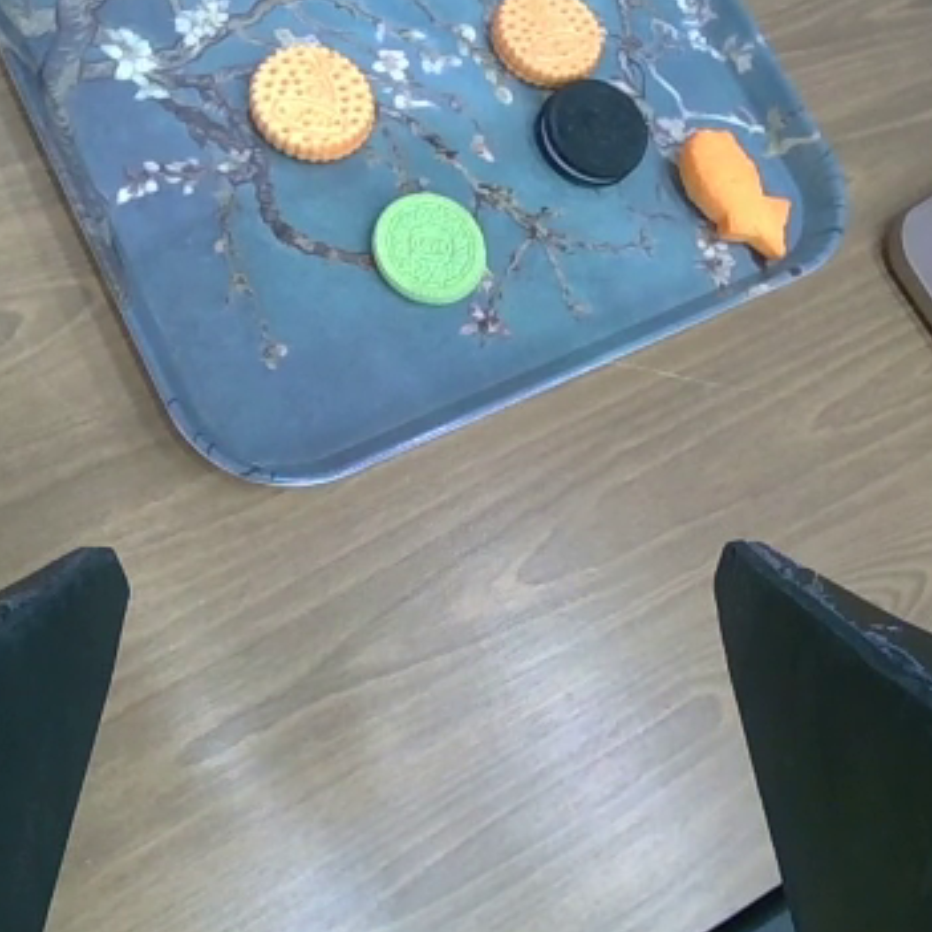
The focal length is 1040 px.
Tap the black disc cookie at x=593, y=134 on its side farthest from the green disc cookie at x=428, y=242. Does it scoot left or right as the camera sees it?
Left.
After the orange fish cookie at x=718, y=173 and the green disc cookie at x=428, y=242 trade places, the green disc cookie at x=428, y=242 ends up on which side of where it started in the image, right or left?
Right.
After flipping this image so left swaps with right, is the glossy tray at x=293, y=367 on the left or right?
Right.
